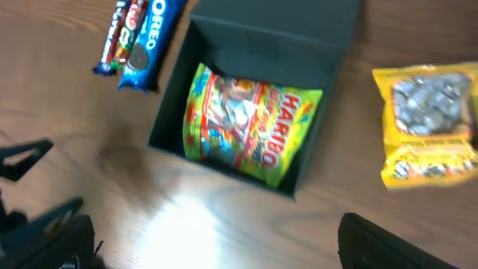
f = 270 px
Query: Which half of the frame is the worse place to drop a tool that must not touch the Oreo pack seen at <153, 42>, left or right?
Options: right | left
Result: left
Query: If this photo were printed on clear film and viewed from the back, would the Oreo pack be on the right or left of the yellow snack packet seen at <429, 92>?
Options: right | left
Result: right
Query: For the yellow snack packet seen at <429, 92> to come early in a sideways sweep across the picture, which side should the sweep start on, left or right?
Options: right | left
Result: right
